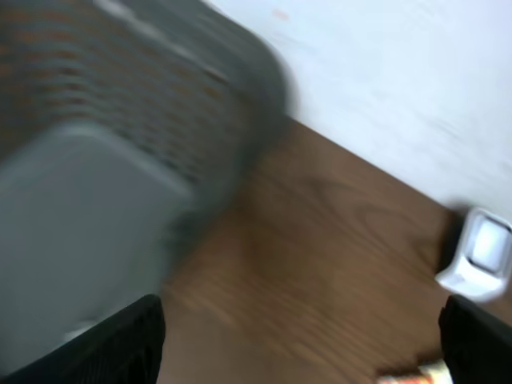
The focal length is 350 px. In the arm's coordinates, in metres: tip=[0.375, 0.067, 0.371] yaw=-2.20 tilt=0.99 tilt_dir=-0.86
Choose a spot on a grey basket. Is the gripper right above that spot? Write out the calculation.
Grey basket: pixel (121, 94)
Where the gripper would land: (191, 360)
Gap right in the image ≈ -0.127 m
Gap up in the image ≈ 0.265 m
Image right, in the arm's axes = (cos(yaw), sin(yaw)) = (cos(-2.20), sin(-2.20)) = (-0.589, -0.808)
Image up, in the arm's axes = (-sin(yaw), cos(yaw)) = (0.808, -0.589)
Move = gap right × image right + gap up × image up = -0.127 × (-0.589, -0.808) + 0.265 × (0.808, -0.589) = (0.289, -0.053) m
Goal = tip + move = (0.375, 0.067) + (0.289, -0.053) = (0.664, 0.014) m
Distance to move = √(0.289² + (-0.053)²) = 0.294 m
Lined up (within 0.02 m)? 0.294 ≥ 0.02, so no
